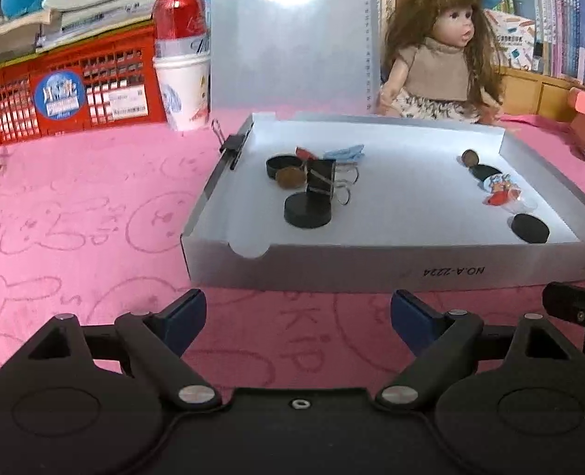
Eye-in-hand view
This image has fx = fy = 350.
measured depth of the black round disc located at x=308, y=210 - 23.8 cm
the spot at pixel x=559, y=304 distance from lens - 13.9 cm
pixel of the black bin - not in the image
